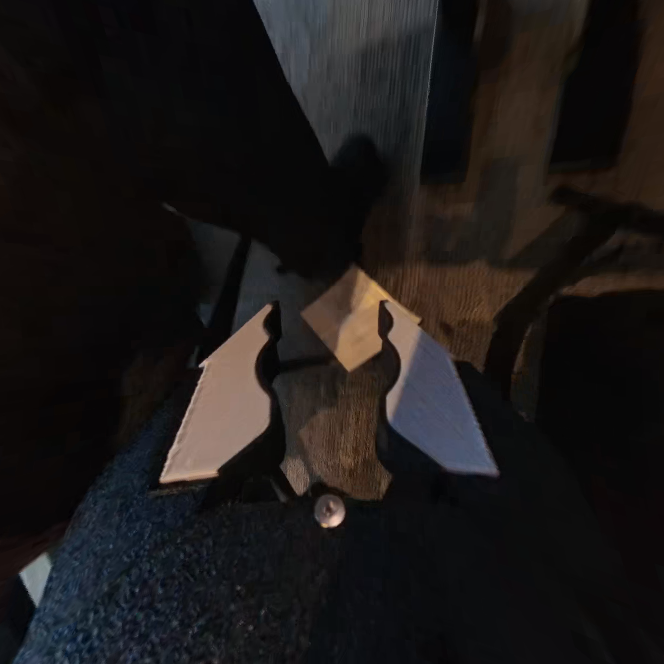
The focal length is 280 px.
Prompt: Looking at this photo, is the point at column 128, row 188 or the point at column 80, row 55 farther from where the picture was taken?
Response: the point at column 128, row 188

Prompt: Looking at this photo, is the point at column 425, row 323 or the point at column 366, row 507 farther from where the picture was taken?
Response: the point at column 425, row 323

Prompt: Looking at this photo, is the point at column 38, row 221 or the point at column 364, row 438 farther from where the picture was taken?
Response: the point at column 364, row 438

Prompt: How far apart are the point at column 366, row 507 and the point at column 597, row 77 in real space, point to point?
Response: 24.3 inches

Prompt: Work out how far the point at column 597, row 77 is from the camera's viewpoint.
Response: 15.0 inches

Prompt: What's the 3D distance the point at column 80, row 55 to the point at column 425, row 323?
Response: 20.3 inches

